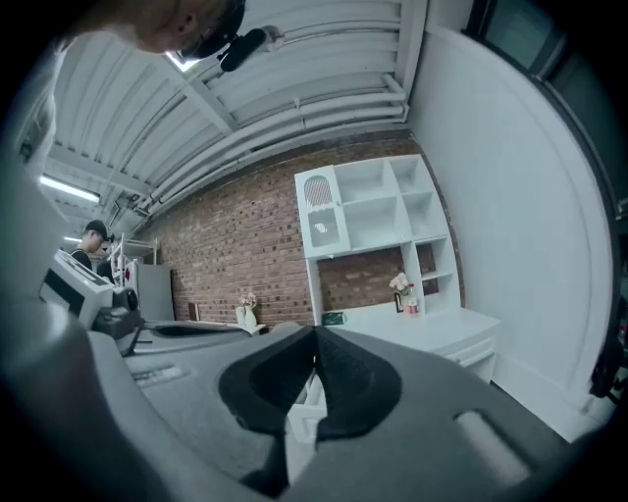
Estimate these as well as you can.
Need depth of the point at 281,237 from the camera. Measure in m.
The depth is 1.42 metres.
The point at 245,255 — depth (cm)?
Roughly 148 centimetres from the viewpoint.
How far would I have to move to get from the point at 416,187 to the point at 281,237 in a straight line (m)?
Approximately 1.33 metres.
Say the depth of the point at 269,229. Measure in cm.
The point at 269,229 sits about 146 centimetres away.
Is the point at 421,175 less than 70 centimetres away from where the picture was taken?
no
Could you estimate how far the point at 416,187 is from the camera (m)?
1.10 metres, roughly.
